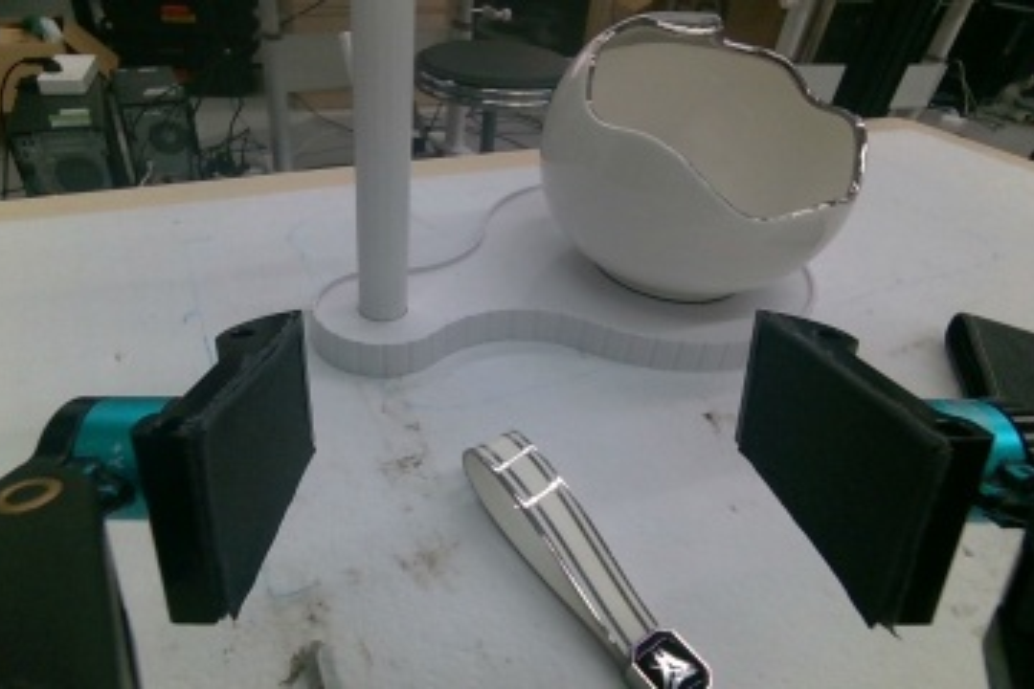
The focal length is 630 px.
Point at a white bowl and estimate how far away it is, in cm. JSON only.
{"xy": [662, 211], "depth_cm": 23.5}
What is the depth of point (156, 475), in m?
0.067
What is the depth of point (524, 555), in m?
0.184
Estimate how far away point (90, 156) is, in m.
1.236
